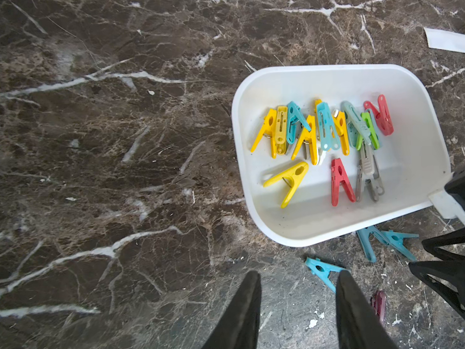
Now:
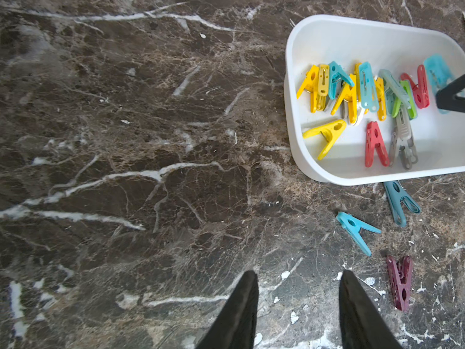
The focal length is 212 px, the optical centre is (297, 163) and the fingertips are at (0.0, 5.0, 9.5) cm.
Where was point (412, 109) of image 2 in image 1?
[375, 140]
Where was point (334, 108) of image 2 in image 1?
[294, 152]
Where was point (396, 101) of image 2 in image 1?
[358, 134]
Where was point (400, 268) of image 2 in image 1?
[374, 304]
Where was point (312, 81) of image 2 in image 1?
[270, 127]
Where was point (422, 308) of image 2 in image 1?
[399, 341]
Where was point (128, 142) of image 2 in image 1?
[75, 221]
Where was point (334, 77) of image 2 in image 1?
[293, 119]
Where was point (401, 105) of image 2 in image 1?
[363, 140]
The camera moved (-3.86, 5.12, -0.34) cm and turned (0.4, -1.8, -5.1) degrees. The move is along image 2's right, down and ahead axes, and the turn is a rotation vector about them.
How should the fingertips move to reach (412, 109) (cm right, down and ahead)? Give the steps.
Same point in image 1: (375, 140)
Lens distortion: small
Without the rotation = (375, 140) rotated by (-0.4, 1.8, 5.1) degrees = (384, 149)
Shift in y = 149 − 109 = 40 px
Pixels from centre = 149 − 163 = -14 px
Depth = (focal length × move down − pixels from centre × move ahead) ÷ shift = (212 × 5.12 − (-14) × (-0.34)) ÷ 40 = (1085.44 − 4.76) ÷ 40 = 1080.68 ÷ 40 = 27.0 cm
Right of the camera ≈ 14.8 cm
Down from the camera ≈ -6.5 cm
From the fingertips = (right, down, depth) − fingertips = (14.8, -6.5, 27.0) − (0.0, 5.0, 9.5) = (14.8, -11.5, 17.5) cm
Between the fingers? no
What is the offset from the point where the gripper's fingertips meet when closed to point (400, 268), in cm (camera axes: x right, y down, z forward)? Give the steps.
Same point in image 1: (374, 304)
Lens distortion: small
Without the rotation = (374, 304) rotated by (-0.4, 1.8, 5.1) degrees = (369, 314)
Shift in y = 314 − 268 = 46 px
Pixels from centre = 314 − 163 = 151 px
Depth = (focal length × move down − pixels from centre × move ahead) ÷ shift = (212 × 5.12 − 151 × (-0.34)) ÷ 46 = (1085.44 − (-51.34)) ÷ 46 = 1136.78 ÷ 46 = 24.7 cm
Right of the camera ≈ 12.2 cm
Down from the camera ≈ 11.5 cm
From the fingertips = (right, down, depth) − fingertips = (12.2, 11.5, 24.7) − (0.0, 5.0, 9.5) = (12.2, 6.5, 15.2) cm
Between the fingers? no
